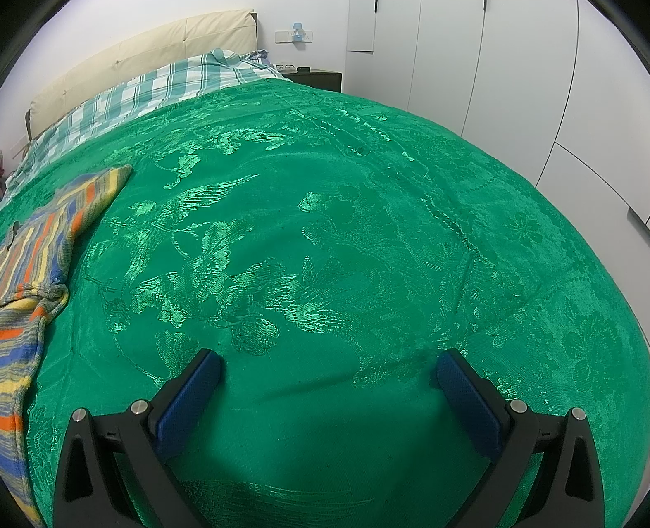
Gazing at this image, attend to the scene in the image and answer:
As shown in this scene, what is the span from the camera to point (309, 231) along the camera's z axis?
13.1 centimetres

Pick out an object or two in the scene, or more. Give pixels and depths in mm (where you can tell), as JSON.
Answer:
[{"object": "sweater", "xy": [30, 259]}, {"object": "green bedspread", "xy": [364, 250], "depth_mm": 123}, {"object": "cream headboard", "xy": [129, 60]}]

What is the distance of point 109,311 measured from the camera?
95 mm

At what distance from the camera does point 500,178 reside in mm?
178

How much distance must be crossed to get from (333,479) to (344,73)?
2.086 meters

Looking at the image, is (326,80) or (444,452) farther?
(326,80)

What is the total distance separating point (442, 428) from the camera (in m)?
0.072

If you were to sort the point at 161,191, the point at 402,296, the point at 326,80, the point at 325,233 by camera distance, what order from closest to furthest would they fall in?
the point at 402,296, the point at 325,233, the point at 161,191, the point at 326,80

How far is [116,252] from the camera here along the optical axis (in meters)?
0.124

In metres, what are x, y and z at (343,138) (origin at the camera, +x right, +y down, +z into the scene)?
(0.017, -0.118, 0.219)

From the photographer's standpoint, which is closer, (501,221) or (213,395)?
(213,395)

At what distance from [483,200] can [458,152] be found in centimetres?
8.0

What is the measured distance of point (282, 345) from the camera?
0.306ft

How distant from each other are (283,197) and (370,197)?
53 mm

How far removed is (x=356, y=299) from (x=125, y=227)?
0.166 metres

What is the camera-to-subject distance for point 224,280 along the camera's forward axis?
111 millimetres

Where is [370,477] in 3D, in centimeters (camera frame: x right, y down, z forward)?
(1.5, 7.0, 6.1)

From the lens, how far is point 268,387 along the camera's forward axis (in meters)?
0.082
